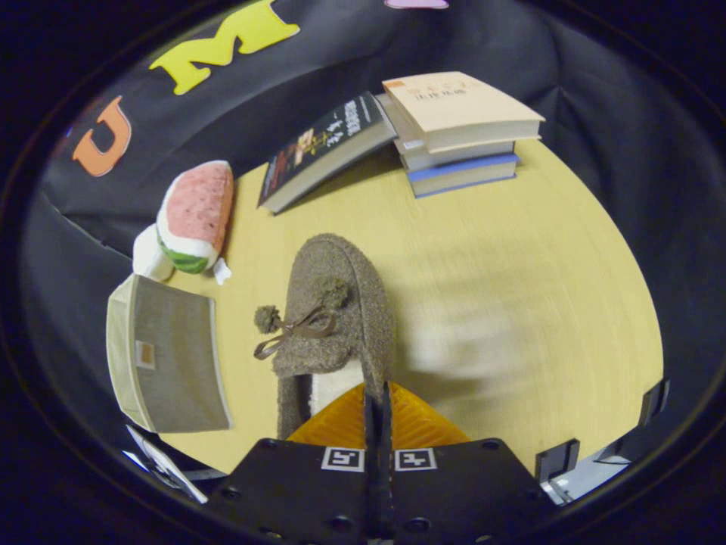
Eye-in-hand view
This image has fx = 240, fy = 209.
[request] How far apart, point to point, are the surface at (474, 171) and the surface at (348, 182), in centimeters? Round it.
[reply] 21
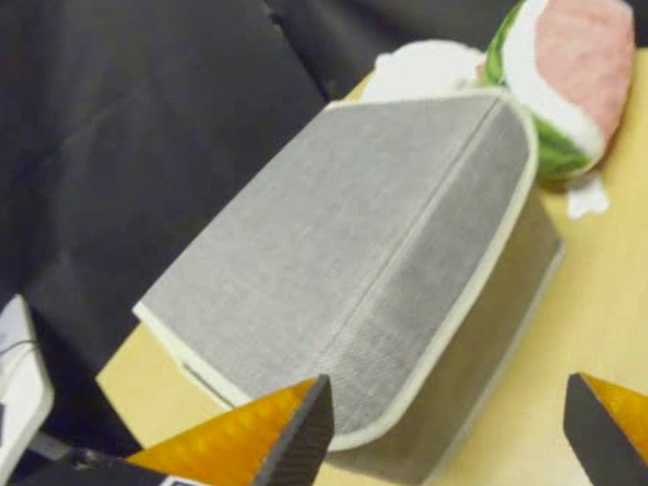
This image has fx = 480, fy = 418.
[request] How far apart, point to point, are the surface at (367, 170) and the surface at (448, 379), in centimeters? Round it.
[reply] 17
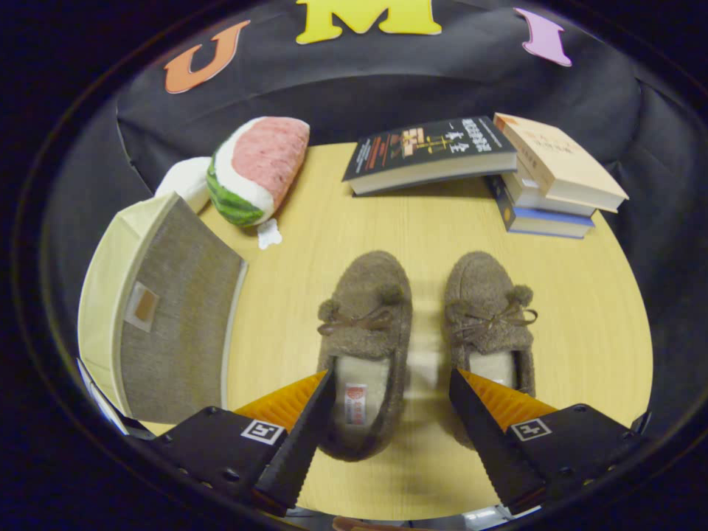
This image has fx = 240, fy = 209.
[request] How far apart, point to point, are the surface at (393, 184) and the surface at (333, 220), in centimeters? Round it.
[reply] 11
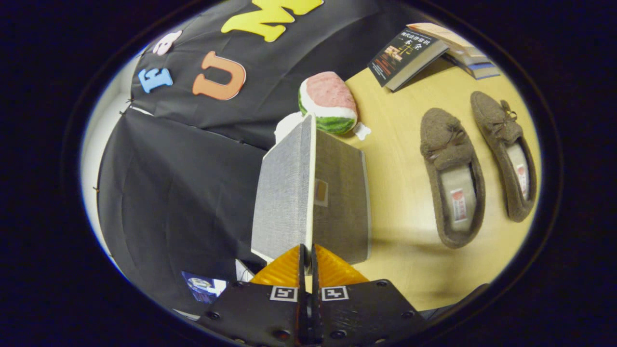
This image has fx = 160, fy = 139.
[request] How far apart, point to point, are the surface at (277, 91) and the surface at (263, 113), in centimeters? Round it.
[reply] 18
